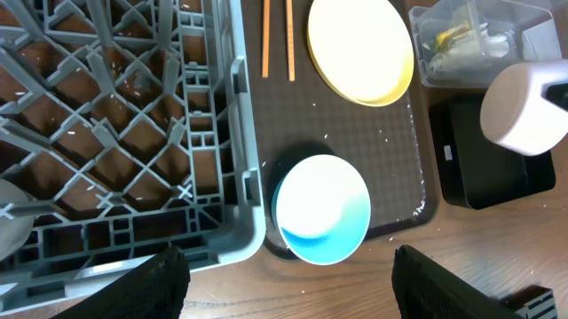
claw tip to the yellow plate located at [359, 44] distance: 15.8 inches
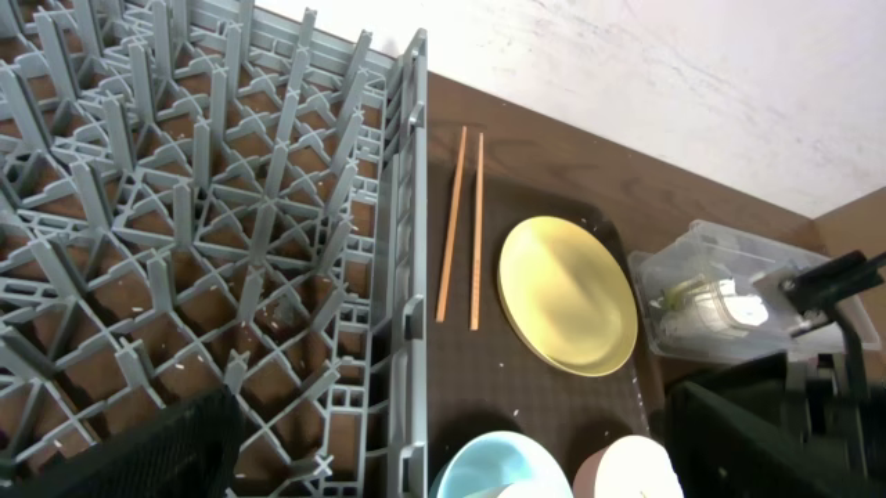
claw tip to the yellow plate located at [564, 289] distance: 17.0 inches
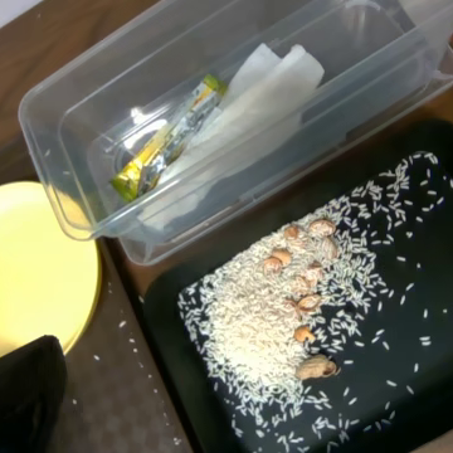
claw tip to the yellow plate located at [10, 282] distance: 14.7 inches
